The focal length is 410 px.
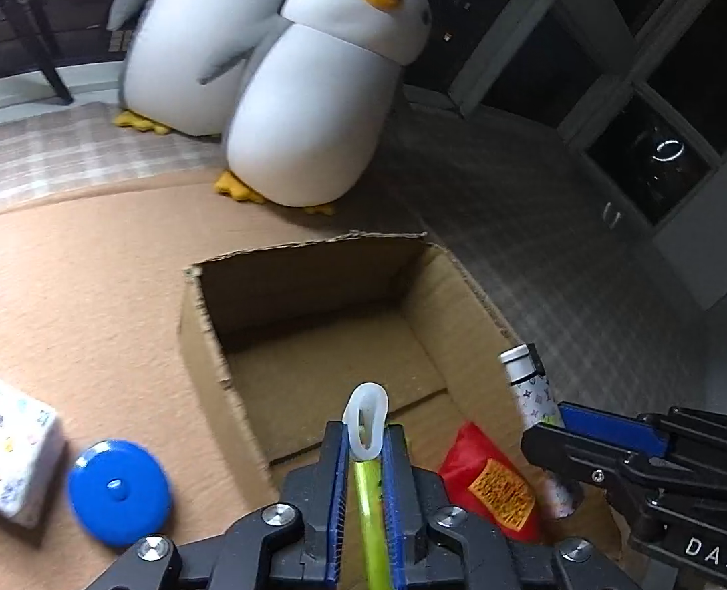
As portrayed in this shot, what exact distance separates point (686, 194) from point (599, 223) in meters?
0.613

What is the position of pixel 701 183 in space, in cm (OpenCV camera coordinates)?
(110.5, -39.6, 98.1)

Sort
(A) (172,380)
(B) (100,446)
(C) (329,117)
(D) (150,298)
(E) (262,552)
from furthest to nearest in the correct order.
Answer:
(C) (329,117)
(D) (150,298)
(A) (172,380)
(B) (100,446)
(E) (262,552)

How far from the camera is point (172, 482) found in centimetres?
17.0

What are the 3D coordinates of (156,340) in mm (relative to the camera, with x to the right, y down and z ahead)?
(-118, 24, 214)

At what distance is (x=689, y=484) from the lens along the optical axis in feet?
0.301

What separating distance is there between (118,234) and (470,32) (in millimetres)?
714

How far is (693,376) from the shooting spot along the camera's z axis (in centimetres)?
60.8

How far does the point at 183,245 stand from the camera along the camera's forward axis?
0.870ft

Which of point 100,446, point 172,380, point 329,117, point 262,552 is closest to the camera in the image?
point 262,552

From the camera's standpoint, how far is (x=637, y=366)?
48.4cm

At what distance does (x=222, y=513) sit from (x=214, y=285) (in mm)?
113

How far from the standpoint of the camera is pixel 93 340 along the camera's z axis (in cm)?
19.4

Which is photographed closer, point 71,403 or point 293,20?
point 71,403

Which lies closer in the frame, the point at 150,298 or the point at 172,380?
the point at 172,380

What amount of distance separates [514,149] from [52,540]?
94.6 centimetres

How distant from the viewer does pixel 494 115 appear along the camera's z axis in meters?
0.899

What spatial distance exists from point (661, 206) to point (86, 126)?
59.44 inches

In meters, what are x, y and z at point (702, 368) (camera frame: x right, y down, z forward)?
(0.752, 0.144, 0.675)

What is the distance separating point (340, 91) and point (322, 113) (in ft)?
0.065

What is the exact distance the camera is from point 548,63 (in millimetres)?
872

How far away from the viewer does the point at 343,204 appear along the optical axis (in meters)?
0.376
